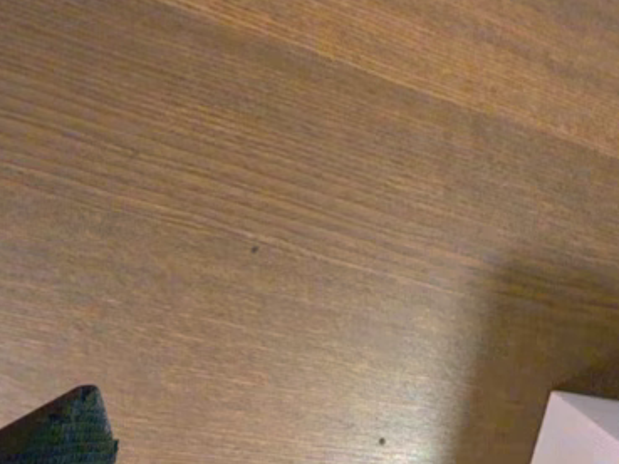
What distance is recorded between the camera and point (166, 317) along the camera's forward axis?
0.958 feet

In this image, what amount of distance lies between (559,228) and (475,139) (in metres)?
0.08

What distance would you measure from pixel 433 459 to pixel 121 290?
20.2 centimetres

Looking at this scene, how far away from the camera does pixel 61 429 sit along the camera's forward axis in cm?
8.7

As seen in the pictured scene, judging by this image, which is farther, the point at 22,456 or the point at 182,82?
the point at 182,82

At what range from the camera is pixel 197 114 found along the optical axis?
0.28 metres

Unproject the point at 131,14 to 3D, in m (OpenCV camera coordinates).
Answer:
(-0.084, -0.105, 0.272)

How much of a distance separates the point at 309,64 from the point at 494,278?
0.529ft

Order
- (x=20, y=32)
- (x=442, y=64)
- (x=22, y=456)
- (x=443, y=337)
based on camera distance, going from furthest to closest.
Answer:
(x=443, y=337) → (x=442, y=64) → (x=20, y=32) → (x=22, y=456)

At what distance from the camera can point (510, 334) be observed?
318 mm

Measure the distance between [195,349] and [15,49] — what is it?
167 millimetres

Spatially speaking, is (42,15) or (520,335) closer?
(42,15)

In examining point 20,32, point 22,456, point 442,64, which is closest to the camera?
point 22,456

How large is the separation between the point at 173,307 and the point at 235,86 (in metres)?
0.12

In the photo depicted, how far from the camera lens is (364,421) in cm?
31.3

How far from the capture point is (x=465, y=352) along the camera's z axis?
0.32 metres

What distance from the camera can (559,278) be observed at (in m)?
0.32

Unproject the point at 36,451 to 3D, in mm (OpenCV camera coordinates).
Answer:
(-37, 30, 81)

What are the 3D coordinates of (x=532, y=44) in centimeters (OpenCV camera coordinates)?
(12.9, -10.8, 29.8)

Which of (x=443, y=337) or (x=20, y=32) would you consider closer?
(x=20, y=32)

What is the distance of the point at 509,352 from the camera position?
320 millimetres

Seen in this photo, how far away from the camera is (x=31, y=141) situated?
0.898 ft

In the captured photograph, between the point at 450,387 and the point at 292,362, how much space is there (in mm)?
96
